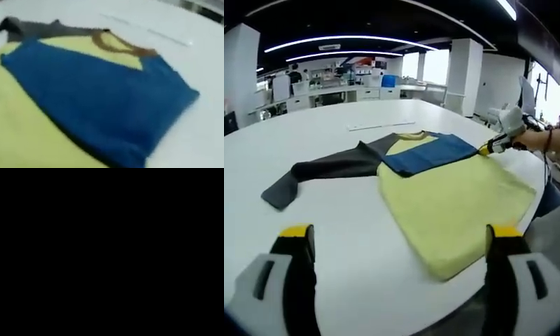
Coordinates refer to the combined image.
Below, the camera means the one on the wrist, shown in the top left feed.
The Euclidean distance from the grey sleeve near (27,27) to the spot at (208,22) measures 787 millimetres.
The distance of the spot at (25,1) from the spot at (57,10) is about 539 millimetres.
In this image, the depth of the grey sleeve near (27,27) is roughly 337 millimetres.
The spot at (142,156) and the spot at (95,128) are 52 millimetres apart.
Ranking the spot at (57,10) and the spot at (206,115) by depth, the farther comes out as the spot at (57,10).
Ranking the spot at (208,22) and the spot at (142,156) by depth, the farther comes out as the spot at (208,22).
